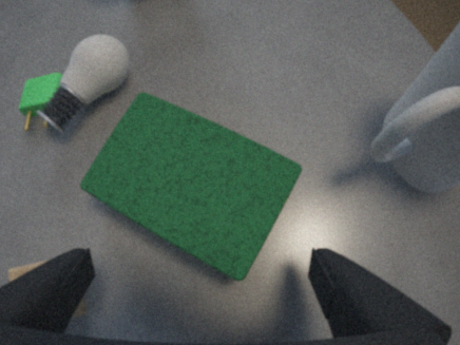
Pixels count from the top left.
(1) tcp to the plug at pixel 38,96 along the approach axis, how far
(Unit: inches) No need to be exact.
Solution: Something like 4 inches.
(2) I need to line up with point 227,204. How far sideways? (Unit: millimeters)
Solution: Approximately 13 millimeters to the right.
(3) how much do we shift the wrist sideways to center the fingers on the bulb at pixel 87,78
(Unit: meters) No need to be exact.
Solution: That's 0.08 meters to the left.
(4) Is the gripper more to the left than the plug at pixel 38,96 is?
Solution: no
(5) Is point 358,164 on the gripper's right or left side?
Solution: Point 358,164? right.
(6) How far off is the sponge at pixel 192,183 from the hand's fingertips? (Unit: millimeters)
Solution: Distance is 41 millimeters.
